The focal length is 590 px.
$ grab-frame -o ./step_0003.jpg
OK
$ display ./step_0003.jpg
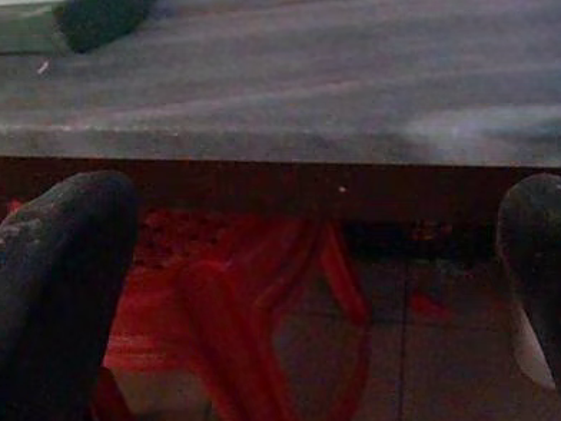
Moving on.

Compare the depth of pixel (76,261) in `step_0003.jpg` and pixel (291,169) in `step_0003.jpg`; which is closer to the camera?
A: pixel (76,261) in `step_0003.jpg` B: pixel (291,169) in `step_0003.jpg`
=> A
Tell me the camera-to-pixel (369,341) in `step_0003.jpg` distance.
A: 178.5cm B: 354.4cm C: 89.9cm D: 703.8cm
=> C
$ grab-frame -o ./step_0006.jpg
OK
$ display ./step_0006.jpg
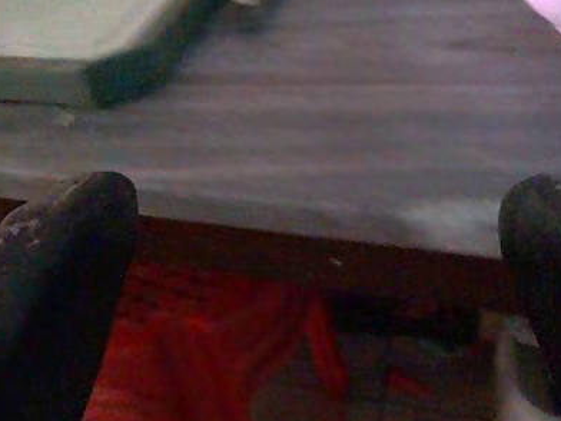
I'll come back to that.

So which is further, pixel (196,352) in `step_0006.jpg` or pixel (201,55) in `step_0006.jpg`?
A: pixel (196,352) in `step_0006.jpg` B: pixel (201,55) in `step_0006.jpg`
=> A
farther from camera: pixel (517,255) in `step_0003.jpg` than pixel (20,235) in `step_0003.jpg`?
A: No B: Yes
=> B
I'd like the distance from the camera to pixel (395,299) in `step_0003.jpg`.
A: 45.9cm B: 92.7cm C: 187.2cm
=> B
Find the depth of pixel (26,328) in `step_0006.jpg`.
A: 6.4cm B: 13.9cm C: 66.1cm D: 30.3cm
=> A
